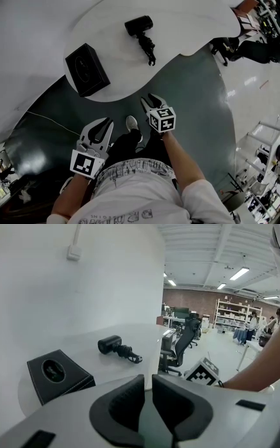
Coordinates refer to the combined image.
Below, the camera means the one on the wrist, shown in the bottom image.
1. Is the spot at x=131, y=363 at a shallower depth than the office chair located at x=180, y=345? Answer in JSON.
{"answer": true}
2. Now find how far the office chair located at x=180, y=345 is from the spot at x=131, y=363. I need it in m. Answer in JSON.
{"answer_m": 1.372}
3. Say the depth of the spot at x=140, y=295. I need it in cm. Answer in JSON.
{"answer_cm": 127.8}
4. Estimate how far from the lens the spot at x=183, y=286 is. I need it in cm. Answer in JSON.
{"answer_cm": 467.6}
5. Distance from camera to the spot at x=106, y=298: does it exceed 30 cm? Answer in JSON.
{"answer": true}
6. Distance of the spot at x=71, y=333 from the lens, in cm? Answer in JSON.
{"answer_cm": 61.0}
